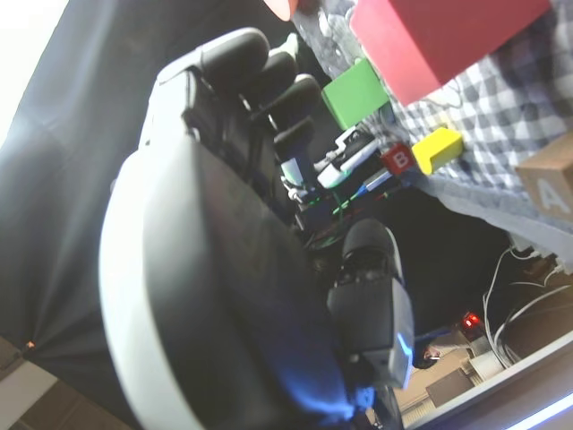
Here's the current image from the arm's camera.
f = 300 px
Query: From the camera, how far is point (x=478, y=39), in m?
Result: about 0.070 metres
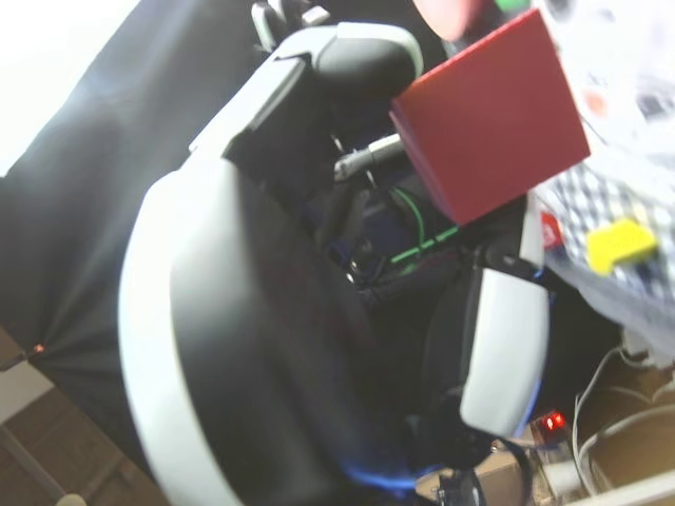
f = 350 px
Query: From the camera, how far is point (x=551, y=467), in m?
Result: about 0.556 metres
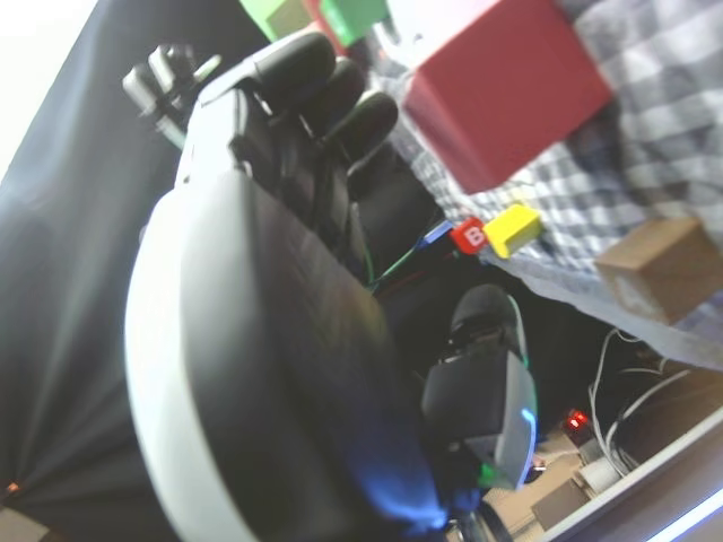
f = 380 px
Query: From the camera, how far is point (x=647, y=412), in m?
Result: about 0.530 metres
